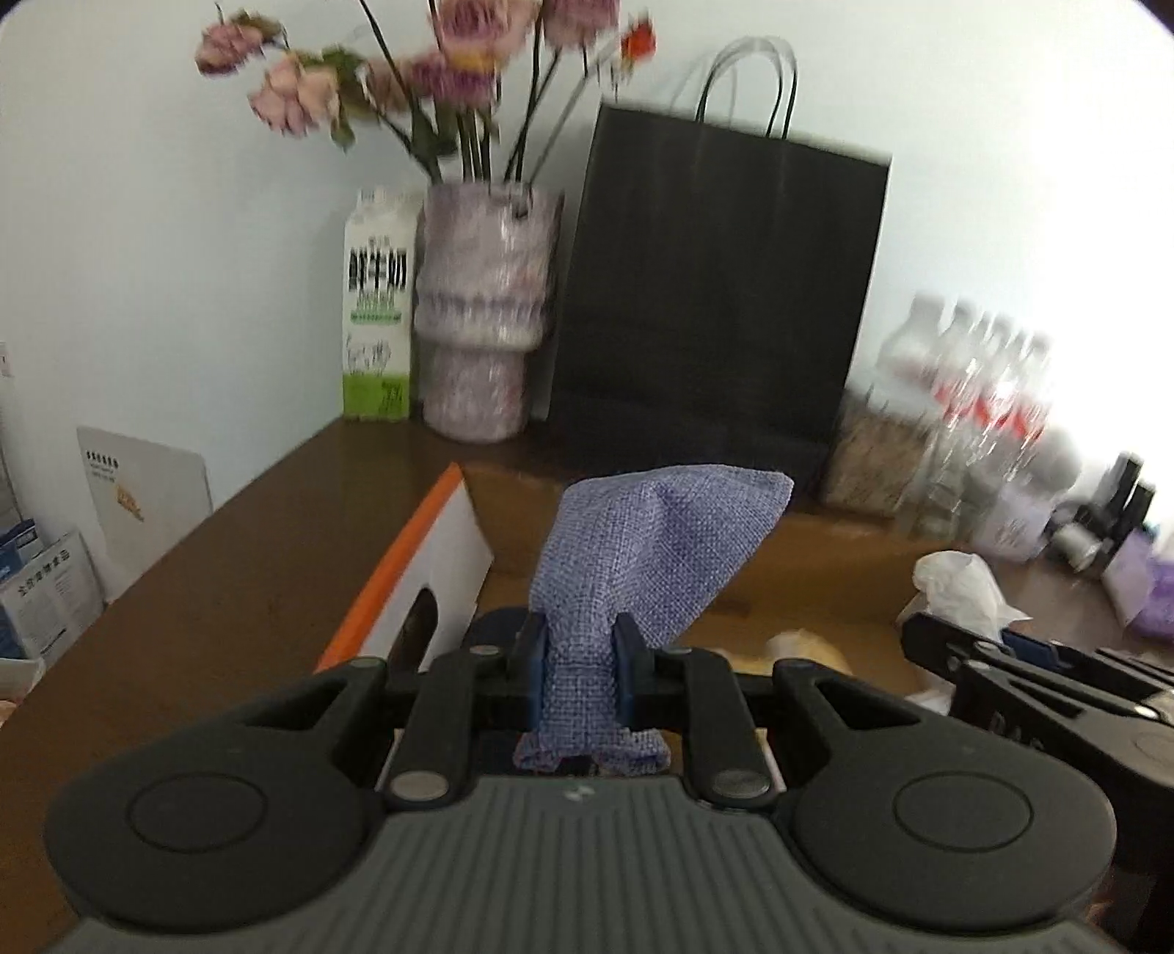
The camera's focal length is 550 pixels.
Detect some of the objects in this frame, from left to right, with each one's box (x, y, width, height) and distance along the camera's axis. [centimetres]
1. white card: [78, 427, 134, 148], 78.8 cm
2. pink flower: [249, 54, 91, 83], 29.0 cm
3. cardboard box: [319, 465, 619, 231], 32.2 cm
4. milk carton: [343, 189, 80, 231], 45.6 cm
5. pink flower: [365, 57, 43, 57], 38.6 cm
6. pink flower: [404, 51, 91, 58], 29.4 cm
7. ceramic flower vase: [415, 181, 148, 262], 44.0 cm
8. black paper bag: [550, 105, 338, 384], 43.2 cm
9. clear plastic bottle: [877, 293, 67, 98], 51.4 cm
10. white crumpled tissue: [902, 550, 129, 94], 17.4 cm
11. clear plastic bottle: [933, 302, 56, 130], 48.0 cm
12. clear plastic bottle: [970, 338, 54, 139], 47.8 cm
13. clear plastic bottle: [1012, 334, 39, 123], 47.2 cm

